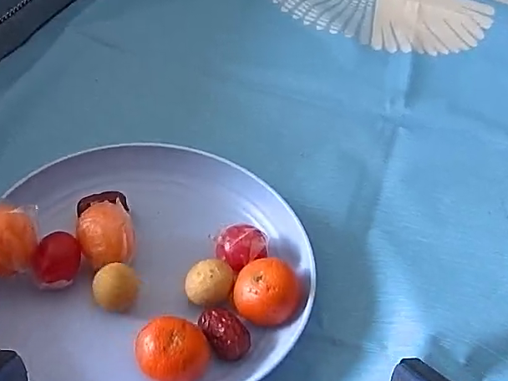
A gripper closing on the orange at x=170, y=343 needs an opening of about 1.5 inches.
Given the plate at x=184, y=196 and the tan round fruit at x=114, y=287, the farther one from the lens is the plate.
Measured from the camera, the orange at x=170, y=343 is 12.1 inches away.
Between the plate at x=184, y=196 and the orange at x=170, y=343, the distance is 4.9 inches.
